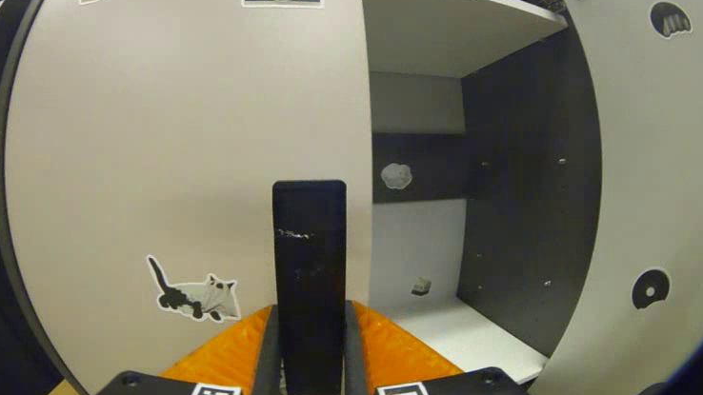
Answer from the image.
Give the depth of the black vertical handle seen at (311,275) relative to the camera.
That's 12.3 centimetres.
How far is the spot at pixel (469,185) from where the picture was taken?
48.7 centimetres from the camera.
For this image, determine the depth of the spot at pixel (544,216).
Depth: 31.7 centimetres.
